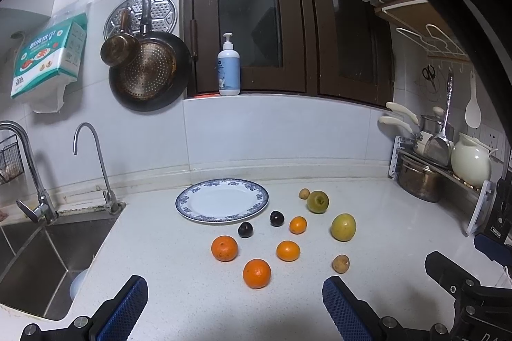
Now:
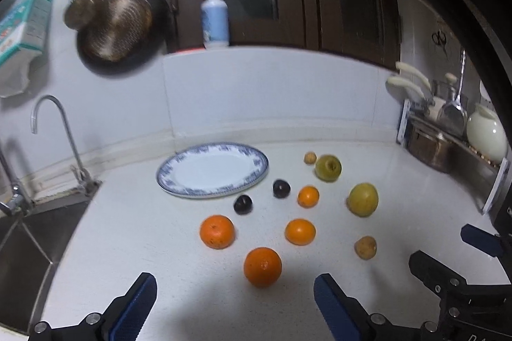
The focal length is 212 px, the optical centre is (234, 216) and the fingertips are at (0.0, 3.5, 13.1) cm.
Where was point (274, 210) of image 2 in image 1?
[270, 235]
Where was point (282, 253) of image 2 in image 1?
[273, 266]
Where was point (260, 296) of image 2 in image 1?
[254, 295]
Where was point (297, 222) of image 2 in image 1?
[286, 243]
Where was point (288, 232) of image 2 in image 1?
[278, 251]
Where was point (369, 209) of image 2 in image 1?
[347, 235]
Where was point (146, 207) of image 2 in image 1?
[167, 228]
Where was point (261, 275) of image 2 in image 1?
[255, 279]
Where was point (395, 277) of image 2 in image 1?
[368, 288]
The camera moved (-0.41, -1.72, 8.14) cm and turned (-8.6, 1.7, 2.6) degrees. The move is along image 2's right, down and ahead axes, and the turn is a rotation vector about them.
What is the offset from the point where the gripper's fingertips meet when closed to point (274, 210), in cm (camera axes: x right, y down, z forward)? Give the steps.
Same point in image 1: (270, 235)
Lens distortion: too large to triangulate
Estimated depth ~ 30.4 cm
Right of the camera = (x - centre x) * depth / focal length = (274 - 234) * 30.4 / 212 = 5.7 cm
Down from the camera = (y - centre y) * depth / focal length = (210 - 216) * 30.4 / 212 = -0.9 cm
Offset = (right, down, depth) - fingertips = (5.7, -0.9, 30.4) - (0.0, 3.5, 13.1) = (5.7, -4.4, 17.3) cm
Would closing now pinch that exact spot? no
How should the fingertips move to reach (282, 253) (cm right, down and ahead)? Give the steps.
Same point in image 1: (273, 266)
Lens distortion: small
With the camera's turn undone = (273, 266) rotated by (8.6, -1.7, -2.6) degrees = (267, 232)
Disparity in y = 232 - 253 = -21 px
Pixels from centre = 232 - 216 = 16 px
Depth = (focal length * move down - pixels from centre * move ahead) / disparity = (212 * (-1.72) - 16 * 8.14) / (-21) = (-364.64 - 130.24) / (-21) = -494.88 / (-21) = 23.6 cm
Right of the camera ~ 5.5 cm
Down from the camera ~ 4.2 cm
Offset = (right, down, depth) - fingertips = (5.5, 4.2, 23.6) - (0.0, 3.5, 13.1) = (5.5, 0.7, 10.5) cm
Would closing now pinch that exact spot? no
